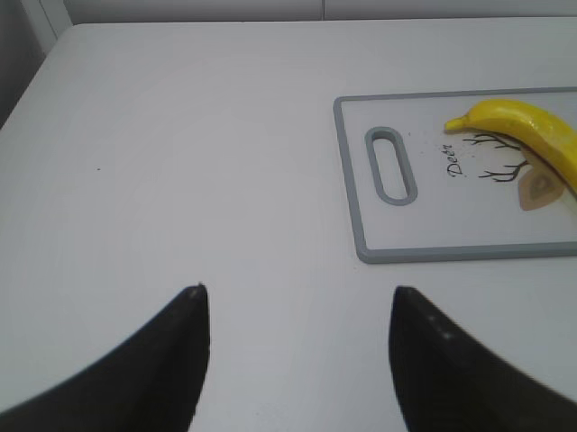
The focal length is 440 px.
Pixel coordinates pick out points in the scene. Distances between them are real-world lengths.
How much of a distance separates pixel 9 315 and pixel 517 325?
40.5 centimetres

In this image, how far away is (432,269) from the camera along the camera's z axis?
0.381 meters

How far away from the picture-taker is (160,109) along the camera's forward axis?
52.6 centimetres

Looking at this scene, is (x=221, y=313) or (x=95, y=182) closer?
(x=221, y=313)

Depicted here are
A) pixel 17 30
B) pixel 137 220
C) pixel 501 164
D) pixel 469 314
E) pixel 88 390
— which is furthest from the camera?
pixel 17 30

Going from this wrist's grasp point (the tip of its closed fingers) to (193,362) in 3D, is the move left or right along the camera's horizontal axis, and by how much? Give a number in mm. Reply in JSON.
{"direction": "left", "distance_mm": 26}

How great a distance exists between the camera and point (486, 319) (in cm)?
35.2

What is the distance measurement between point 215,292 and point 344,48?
1.285ft

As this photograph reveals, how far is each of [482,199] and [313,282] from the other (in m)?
0.183

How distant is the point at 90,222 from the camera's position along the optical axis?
420 mm

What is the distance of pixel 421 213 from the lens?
41.2cm

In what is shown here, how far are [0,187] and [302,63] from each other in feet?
1.227

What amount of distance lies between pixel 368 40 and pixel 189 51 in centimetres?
24.4

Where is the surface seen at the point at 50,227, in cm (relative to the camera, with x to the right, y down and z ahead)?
(-22.5, 2.3, 41.8)

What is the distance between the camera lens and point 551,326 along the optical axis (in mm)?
348

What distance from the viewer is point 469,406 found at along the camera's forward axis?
0.283 ft

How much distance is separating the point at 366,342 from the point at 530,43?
48.6cm

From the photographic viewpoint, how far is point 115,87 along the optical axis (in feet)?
1.821

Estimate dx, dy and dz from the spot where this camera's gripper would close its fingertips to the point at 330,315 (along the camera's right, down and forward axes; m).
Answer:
(0.029, 0.058, 0.235)

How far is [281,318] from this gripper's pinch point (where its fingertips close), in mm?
242

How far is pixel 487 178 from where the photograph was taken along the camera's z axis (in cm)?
43.7

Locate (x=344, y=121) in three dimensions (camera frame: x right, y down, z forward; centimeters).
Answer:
(6.1, -9.2, 49.7)

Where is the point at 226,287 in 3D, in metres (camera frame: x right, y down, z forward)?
(-0.054, 0.071, 0.373)

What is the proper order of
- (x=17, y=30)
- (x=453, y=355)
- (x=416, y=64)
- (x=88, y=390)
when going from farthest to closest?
(x=17, y=30) → (x=416, y=64) → (x=453, y=355) → (x=88, y=390)

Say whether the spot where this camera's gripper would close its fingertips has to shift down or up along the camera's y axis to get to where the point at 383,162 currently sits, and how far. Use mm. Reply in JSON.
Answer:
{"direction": "up", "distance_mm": 75}

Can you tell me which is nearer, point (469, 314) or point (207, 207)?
point (469, 314)

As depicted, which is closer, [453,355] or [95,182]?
[453,355]
